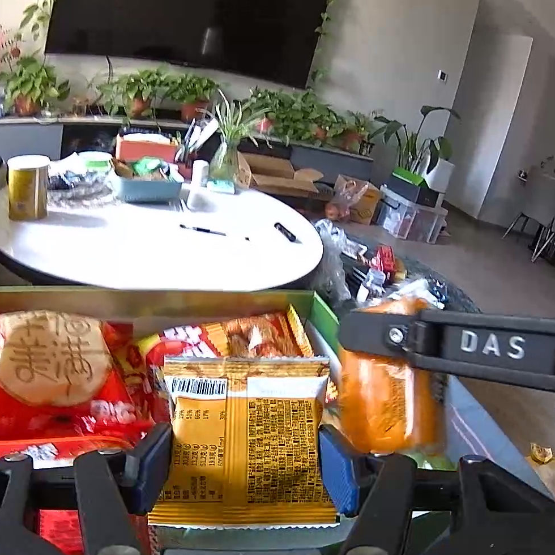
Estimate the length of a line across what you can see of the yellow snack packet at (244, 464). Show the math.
Physical span ≈ 5.9 cm
Edges: (243, 357), (245, 526)
Apparent span = √((245 - 243)² + (526 - 357)²) = 169 px
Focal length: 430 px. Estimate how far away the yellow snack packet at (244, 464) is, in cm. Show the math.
Depth = focal length · physical span / apparent span = 430 · 5.9 / 169 = 15.0 cm
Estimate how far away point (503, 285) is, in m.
2.48
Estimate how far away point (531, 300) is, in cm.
241.1
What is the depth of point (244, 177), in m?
2.14
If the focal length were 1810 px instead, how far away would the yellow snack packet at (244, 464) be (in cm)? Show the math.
Depth = focal length · physical span / apparent span = 1810 · 5.9 / 169 = 63.2 cm
